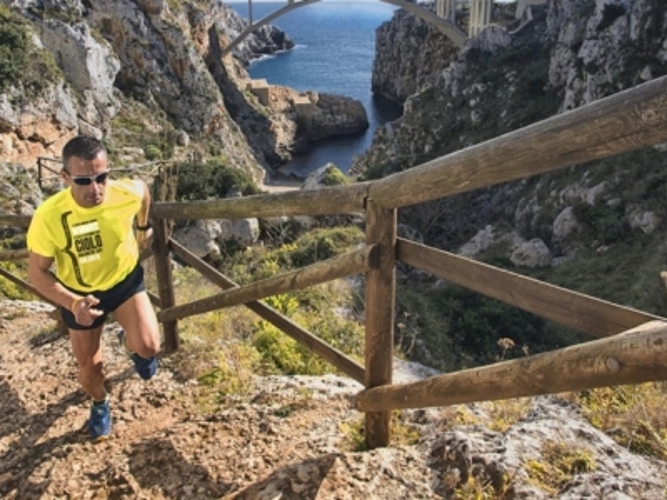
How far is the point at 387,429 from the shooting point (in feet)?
8.49

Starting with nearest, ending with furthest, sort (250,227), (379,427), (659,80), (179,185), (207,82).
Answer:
(659,80), (379,427), (250,227), (179,185), (207,82)

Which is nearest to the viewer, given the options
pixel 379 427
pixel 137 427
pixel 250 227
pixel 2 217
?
pixel 379 427

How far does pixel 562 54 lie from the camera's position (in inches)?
1123

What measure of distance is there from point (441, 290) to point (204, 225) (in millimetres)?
6230

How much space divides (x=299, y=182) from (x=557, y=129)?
145ft

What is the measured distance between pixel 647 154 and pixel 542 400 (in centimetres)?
1908

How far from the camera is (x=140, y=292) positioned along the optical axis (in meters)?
3.10

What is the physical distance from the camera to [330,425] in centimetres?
289

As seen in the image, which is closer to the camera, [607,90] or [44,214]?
[44,214]

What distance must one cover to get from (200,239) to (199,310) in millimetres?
11706

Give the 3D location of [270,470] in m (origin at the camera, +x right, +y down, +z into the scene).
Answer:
(-0.28, 0.97, 2.58)

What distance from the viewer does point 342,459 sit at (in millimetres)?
2519

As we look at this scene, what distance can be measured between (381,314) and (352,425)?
0.84m

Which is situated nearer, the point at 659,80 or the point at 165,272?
the point at 659,80

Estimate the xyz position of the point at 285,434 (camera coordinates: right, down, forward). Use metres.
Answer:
(-0.23, 0.90, 2.85)

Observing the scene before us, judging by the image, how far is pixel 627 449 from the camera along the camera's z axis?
2.50 meters

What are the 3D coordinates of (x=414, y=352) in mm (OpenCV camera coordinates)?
(1143, 1464, 8495)

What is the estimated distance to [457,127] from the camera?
32.2 metres

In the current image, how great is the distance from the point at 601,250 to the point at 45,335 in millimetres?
15398

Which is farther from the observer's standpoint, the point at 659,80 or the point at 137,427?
the point at 137,427

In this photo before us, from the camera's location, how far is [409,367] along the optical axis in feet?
14.7

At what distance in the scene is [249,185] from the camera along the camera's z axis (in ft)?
69.2
